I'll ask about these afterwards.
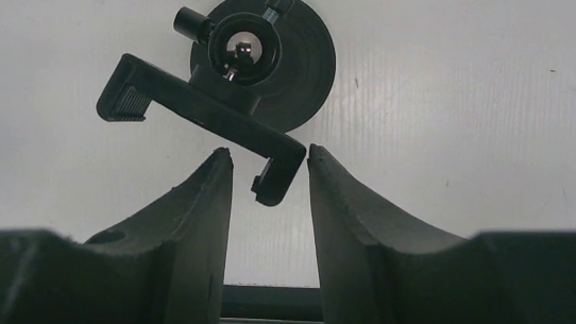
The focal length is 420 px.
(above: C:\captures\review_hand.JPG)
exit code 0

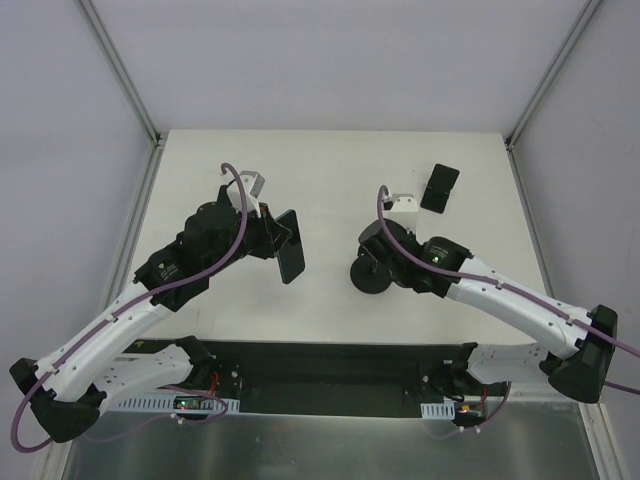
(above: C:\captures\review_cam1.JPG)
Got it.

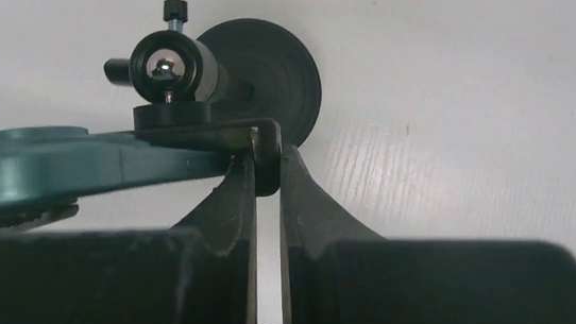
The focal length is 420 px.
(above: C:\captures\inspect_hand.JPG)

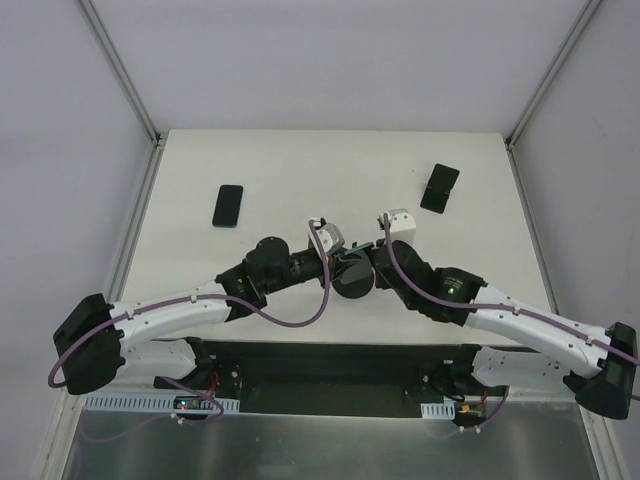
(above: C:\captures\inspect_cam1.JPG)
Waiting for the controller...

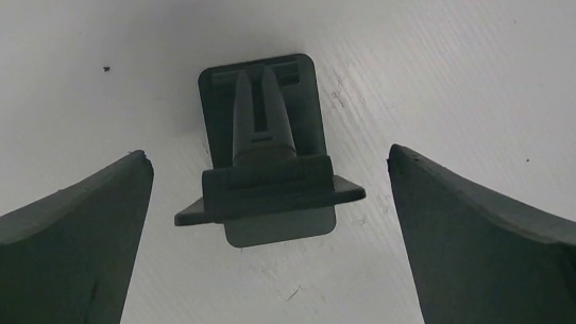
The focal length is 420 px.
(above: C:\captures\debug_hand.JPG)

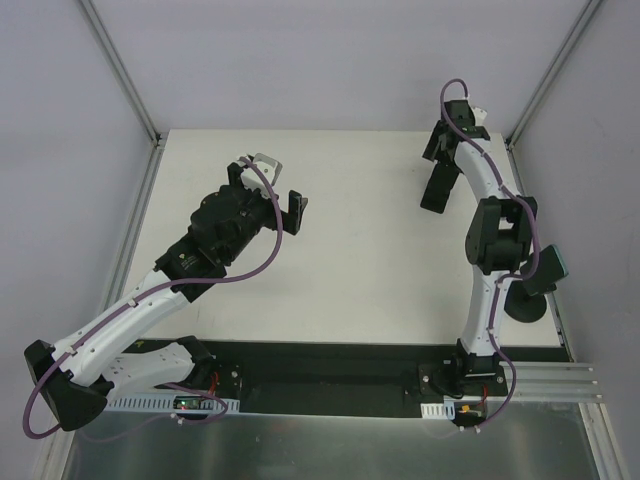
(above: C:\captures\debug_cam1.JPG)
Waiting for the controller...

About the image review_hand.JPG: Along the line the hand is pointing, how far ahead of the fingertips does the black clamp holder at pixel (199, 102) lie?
10 mm

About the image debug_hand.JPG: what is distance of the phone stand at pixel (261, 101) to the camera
204 mm

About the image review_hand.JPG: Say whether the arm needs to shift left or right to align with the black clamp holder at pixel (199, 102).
Left

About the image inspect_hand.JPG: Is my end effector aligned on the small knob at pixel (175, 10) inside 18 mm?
No

